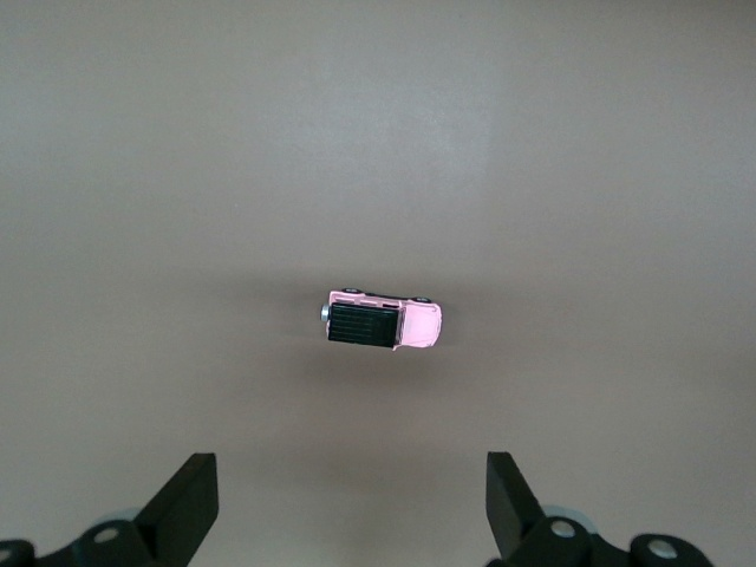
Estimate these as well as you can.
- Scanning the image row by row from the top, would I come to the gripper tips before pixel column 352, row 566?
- Yes.
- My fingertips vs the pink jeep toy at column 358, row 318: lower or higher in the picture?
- In the picture, the fingertips appear lower than the pink jeep toy at column 358, row 318.
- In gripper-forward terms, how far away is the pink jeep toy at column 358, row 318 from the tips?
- Around 31.6 cm to go.
